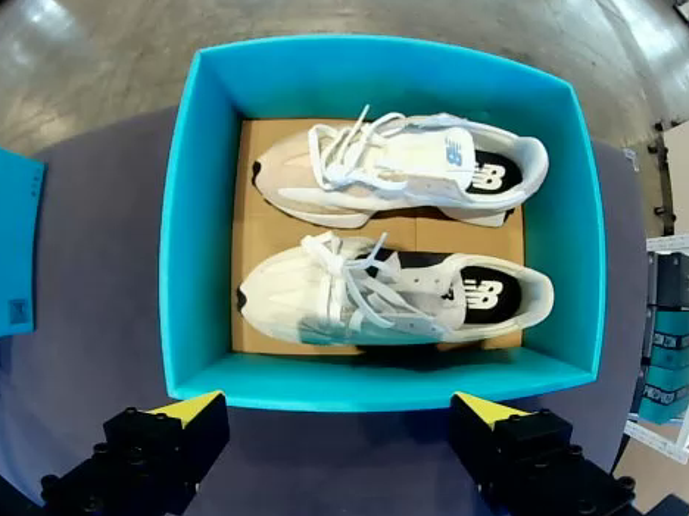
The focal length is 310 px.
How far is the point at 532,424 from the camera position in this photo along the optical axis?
0.07 m

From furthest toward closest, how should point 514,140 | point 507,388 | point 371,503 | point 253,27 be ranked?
point 253,27
point 371,503
point 514,140
point 507,388

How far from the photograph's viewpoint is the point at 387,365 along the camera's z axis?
0.936 ft

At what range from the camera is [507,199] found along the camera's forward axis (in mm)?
255

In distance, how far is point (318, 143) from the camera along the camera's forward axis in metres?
0.25

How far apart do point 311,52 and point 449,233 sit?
242 mm

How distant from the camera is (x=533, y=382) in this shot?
206 mm

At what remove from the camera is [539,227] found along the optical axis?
31.2cm

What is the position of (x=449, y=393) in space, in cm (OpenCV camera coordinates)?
(7.9, 9.9, 20.6)

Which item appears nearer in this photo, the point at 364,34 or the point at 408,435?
the point at 408,435

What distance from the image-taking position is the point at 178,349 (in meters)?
0.20

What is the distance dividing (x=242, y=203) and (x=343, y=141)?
14.7cm

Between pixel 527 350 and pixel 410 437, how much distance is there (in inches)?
7.03

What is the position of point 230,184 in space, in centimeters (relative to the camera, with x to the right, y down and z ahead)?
(-12.7, -8.4, 32.5)

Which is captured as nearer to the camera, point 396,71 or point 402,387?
point 402,387

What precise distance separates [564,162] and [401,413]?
34.0cm

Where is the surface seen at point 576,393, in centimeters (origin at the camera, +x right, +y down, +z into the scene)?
(35.1, 19.3, 33.6)

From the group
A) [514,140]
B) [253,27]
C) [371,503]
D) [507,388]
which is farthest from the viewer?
[253,27]

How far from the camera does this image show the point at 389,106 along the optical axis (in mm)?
317

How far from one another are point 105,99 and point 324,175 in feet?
5.87

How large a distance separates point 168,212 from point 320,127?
0.14 metres

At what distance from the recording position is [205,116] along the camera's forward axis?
244 millimetres

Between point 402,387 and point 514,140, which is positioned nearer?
point 402,387
